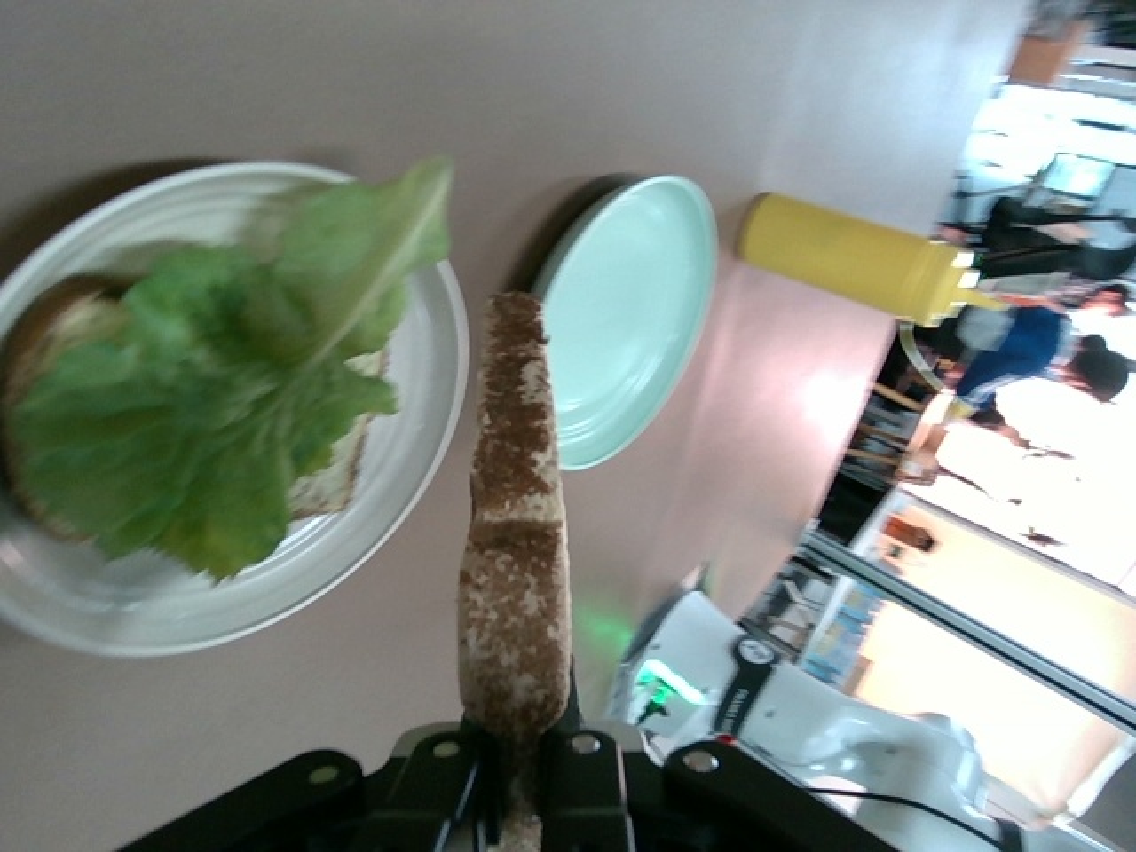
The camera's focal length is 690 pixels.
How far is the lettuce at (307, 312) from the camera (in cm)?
23.8
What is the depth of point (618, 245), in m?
0.436
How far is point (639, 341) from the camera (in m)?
0.512
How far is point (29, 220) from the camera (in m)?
0.203
